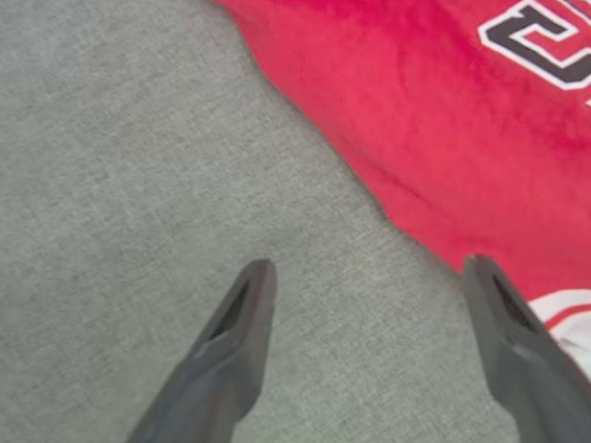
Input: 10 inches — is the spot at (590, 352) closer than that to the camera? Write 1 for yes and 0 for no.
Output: 1
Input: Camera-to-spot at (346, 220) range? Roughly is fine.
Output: About 8 inches.
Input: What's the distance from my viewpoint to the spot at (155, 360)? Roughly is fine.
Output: About 8 inches.
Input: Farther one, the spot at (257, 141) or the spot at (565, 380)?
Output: Probably the spot at (257, 141).
